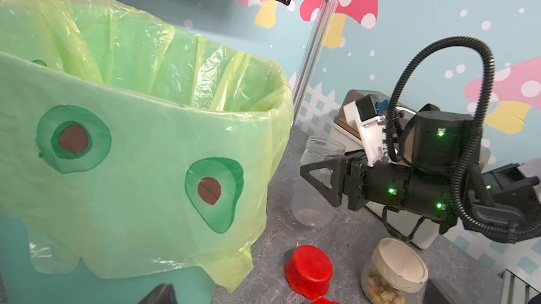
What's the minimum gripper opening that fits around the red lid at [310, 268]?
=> 6.4cm
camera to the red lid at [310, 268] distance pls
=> 39.7cm
